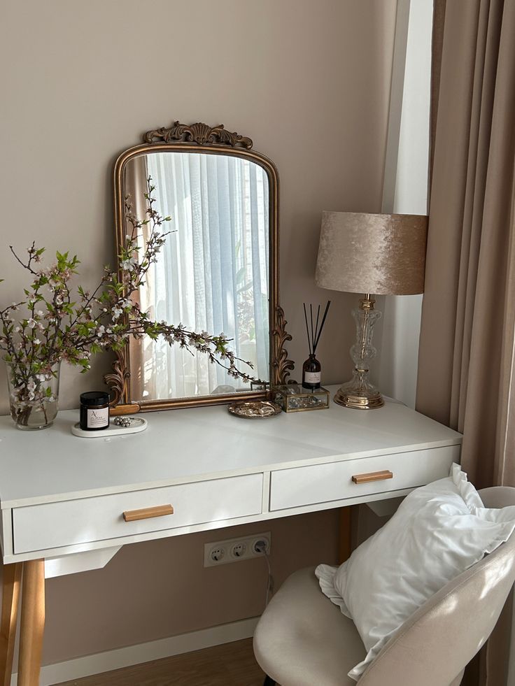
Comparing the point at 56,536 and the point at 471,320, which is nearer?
the point at 56,536

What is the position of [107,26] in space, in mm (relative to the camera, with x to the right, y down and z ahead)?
(-390, -823, 1714)

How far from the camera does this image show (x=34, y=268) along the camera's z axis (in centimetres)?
174

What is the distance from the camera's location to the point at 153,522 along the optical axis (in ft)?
4.67

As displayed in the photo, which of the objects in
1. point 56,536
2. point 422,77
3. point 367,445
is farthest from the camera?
point 422,77

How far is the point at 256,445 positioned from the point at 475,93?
1.05 metres

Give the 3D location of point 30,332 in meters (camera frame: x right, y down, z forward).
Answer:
(-0.61, -0.03, 1.77)

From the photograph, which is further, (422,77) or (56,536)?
(422,77)

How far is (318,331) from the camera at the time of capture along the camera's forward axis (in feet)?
7.00

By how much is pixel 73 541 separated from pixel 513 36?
1.50 meters

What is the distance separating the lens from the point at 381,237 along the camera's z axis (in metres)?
1.78

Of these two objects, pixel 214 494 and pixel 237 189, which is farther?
pixel 237 189

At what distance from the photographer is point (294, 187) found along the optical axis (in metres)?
2.01

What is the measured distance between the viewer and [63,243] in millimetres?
1761

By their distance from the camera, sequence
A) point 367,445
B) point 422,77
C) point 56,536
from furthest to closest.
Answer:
1. point 422,77
2. point 367,445
3. point 56,536

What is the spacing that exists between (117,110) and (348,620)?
4.59 feet

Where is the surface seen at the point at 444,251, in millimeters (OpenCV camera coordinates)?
(514, -251, 1808)

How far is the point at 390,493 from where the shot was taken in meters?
1.68

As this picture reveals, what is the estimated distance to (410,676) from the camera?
1.22 metres

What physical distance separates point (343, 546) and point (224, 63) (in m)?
1.55

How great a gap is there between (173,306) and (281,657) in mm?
941

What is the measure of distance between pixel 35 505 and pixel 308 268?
1.13 metres

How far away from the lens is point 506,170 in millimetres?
1584
